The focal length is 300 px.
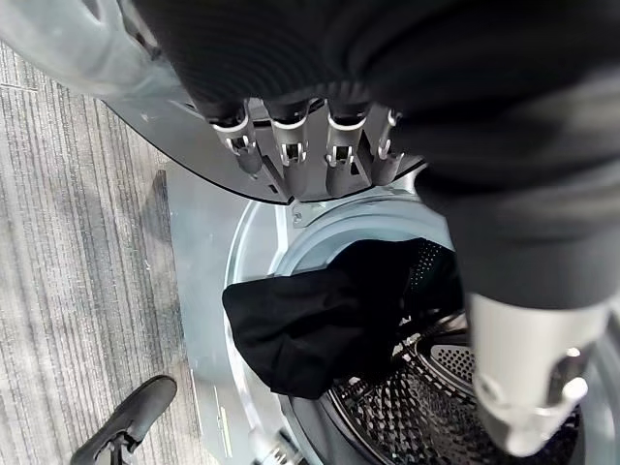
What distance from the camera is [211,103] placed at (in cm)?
9.1

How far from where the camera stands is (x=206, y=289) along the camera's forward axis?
484mm

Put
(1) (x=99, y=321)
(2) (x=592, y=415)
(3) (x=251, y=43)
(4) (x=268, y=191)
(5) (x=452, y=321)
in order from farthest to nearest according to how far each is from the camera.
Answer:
(5) (x=452, y=321)
(1) (x=99, y=321)
(4) (x=268, y=191)
(2) (x=592, y=415)
(3) (x=251, y=43)

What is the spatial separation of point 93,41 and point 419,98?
18.0cm

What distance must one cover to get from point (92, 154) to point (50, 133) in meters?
0.06

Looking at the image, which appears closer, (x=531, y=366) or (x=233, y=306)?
(x=531, y=366)

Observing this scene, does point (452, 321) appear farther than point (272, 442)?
Yes

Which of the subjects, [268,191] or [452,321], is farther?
[452,321]

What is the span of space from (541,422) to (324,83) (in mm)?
99

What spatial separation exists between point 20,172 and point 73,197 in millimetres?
68

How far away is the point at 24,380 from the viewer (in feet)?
1.45

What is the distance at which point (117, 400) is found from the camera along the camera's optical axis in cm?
52.0

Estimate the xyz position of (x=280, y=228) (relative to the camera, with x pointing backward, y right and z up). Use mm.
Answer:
(-368, -45, 27)

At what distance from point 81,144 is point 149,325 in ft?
1.05

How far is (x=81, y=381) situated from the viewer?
1.600 ft

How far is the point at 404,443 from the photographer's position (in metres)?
0.46

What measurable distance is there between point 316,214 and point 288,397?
0.758ft

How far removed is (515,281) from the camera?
6.4cm

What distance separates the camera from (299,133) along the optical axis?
139 mm

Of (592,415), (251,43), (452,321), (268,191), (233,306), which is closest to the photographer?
(251,43)

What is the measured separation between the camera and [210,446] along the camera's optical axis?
21.95 inches

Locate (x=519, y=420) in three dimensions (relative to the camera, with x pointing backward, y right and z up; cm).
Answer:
(-7.7, 5.1, -4.3)

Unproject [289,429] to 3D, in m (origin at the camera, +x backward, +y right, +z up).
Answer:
(-0.390, -0.036, -0.231)
